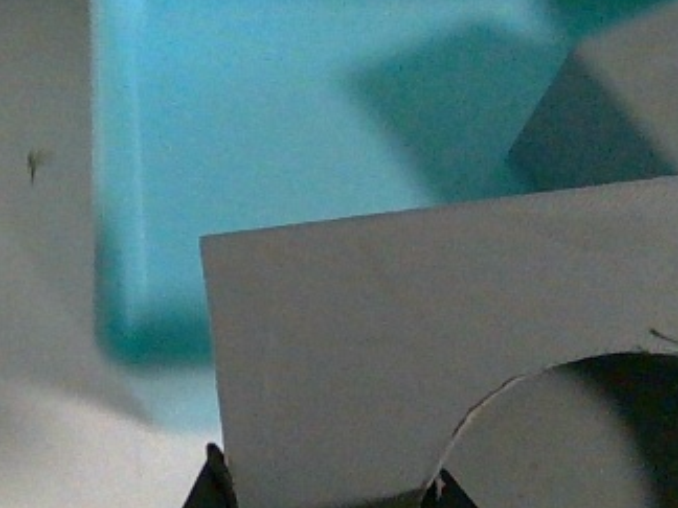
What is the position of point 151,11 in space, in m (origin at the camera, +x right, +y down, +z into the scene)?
(-0.095, -0.122, 0.419)

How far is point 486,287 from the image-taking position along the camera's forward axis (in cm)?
10.3

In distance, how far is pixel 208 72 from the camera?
1.360 ft

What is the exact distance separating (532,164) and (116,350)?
8.91 inches

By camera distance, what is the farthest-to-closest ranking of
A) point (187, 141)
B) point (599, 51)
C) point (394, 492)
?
point (187, 141), point (599, 51), point (394, 492)

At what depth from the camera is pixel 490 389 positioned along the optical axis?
0.325ft

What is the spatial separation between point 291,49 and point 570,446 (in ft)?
1.141

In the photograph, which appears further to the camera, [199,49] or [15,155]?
[199,49]

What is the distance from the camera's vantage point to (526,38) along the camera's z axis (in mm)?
456

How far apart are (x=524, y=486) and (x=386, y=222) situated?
38 mm

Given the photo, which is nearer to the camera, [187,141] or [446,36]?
[187,141]

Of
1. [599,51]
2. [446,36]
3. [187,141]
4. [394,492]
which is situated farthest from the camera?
[446,36]

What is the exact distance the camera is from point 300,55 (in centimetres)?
42.8

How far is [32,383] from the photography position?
1.097 ft

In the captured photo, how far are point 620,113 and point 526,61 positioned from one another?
11.4 centimetres

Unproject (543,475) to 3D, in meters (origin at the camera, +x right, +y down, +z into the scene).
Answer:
(0.026, 0.028, 0.109)

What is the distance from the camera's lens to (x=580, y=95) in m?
0.356

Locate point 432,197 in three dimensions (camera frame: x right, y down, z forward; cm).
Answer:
(4.2, -2.6, 40.1)

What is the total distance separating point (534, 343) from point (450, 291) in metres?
0.011

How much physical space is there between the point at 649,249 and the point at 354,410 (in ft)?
0.136

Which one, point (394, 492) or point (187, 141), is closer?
point (394, 492)

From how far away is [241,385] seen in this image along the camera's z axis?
96 mm

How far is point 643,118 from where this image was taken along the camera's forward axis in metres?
0.340
